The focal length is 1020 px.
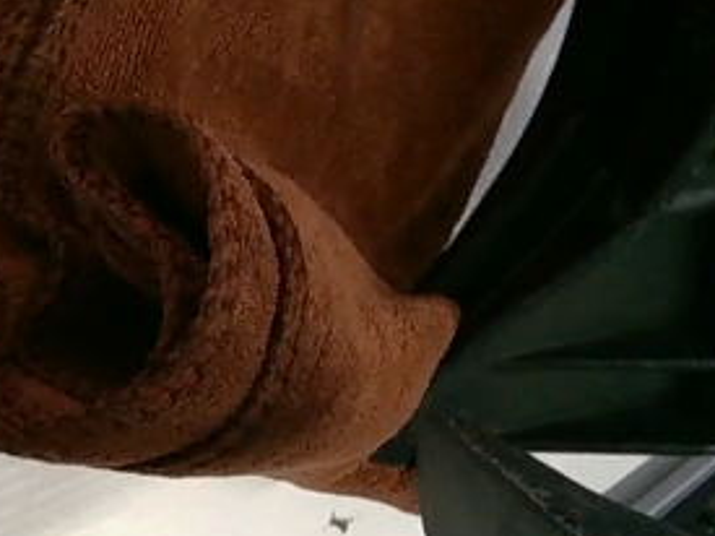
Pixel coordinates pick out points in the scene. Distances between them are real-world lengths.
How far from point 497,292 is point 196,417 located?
0.09 meters

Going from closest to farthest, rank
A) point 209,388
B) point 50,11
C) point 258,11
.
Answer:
point 209,388 → point 50,11 → point 258,11

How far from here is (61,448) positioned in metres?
0.16

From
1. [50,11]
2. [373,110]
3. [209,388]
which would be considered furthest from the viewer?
[373,110]

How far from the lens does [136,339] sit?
0.18m

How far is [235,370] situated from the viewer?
15.0 centimetres

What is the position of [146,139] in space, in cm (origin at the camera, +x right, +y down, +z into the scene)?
(-3.3, -2.0, 16.0)

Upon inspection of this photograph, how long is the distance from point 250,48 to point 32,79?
0.06 metres

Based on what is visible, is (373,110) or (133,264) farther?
(373,110)

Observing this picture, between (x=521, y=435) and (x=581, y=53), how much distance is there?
0.08m

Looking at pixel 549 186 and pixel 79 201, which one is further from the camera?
pixel 549 186

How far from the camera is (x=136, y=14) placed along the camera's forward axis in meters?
0.18

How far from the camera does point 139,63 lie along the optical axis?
0.607 feet

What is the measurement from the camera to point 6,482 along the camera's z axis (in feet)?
0.66

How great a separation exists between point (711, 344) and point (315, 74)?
4.02 inches

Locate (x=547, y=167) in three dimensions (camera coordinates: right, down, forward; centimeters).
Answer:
(4.0, -2.1, 23.0)

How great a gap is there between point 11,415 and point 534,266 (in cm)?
11.5

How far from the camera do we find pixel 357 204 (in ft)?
0.84

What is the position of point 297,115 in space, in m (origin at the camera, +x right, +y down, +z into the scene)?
(-0.014, -0.034, 0.231)

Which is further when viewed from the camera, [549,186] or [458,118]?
[458,118]

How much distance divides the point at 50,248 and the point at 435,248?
0.420 ft

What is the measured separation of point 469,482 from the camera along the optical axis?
130mm

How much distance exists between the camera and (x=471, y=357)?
223 mm
